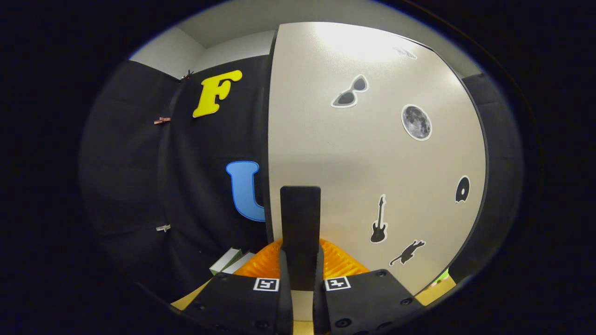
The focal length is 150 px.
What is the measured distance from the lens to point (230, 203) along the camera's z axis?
0.560m

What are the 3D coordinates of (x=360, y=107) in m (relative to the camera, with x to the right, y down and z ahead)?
(0.071, -0.083, 0.147)

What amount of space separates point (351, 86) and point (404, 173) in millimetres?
135

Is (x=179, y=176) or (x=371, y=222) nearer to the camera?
(x=371, y=222)

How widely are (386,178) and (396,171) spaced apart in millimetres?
16

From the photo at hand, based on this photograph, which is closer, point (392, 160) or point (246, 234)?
point (392, 160)

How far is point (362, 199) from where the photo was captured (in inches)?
6.03

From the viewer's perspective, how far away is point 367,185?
0.152m

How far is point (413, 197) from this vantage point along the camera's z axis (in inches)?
5.78

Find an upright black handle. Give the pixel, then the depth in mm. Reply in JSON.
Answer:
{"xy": [300, 218], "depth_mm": 112}

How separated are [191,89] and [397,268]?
1.113m

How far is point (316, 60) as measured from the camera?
147 millimetres

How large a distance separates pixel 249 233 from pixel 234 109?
23.85 inches

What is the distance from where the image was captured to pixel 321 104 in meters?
0.152

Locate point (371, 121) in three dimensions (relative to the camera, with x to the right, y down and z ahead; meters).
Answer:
(0.083, -0.064, 0.147)

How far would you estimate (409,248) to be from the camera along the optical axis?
0.485 ft

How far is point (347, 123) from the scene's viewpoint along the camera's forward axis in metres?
0.150
